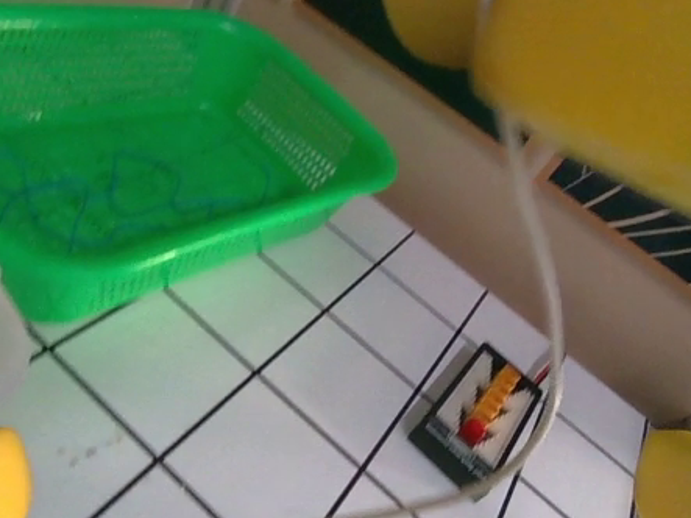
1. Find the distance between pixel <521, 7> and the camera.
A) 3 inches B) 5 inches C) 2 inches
A
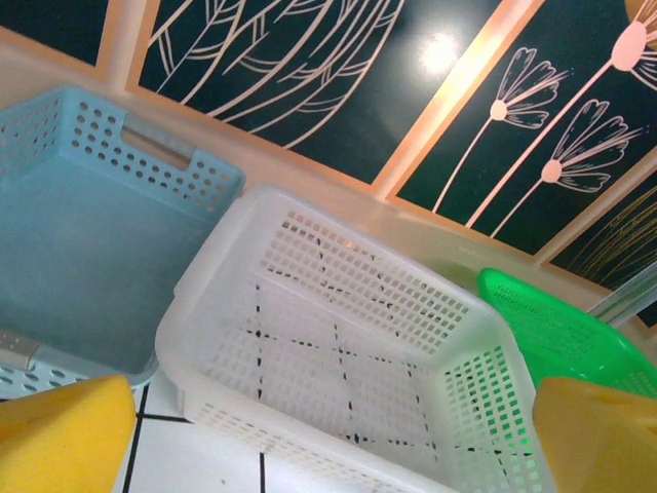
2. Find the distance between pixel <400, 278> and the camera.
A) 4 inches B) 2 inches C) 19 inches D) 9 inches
C
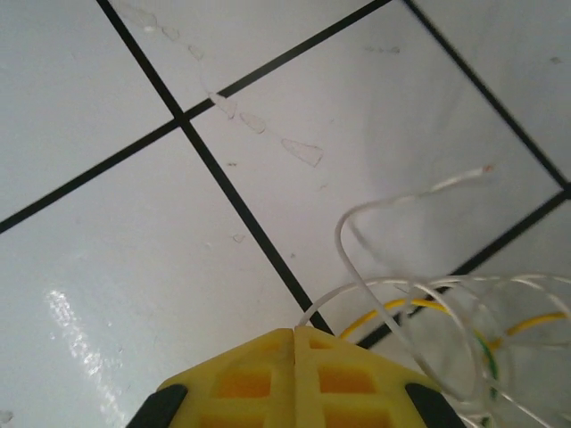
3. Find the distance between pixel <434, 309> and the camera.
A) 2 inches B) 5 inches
B
